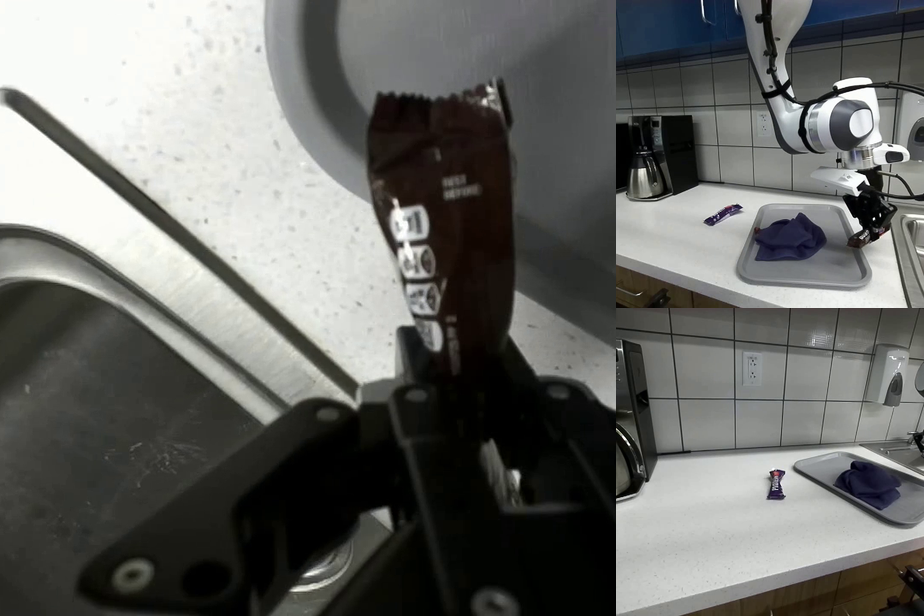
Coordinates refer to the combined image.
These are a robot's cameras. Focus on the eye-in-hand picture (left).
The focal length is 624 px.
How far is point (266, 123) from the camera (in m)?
0.215
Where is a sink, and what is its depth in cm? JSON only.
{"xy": [163, 266], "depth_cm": 24.2}
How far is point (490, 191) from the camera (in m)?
0.122
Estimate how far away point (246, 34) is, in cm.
20.1
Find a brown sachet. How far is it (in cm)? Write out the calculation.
Pixel: (448, 231)
Endpoints: (434, 97), (454, 374)
Apparent size = √((454 - 434)² + (374 - 97)²) = 278 px
Physical size ≈ 5.9 cm
Depth = focal length × physical size / apparent size = 624 × 5.9 / 278 = 13.2 cm
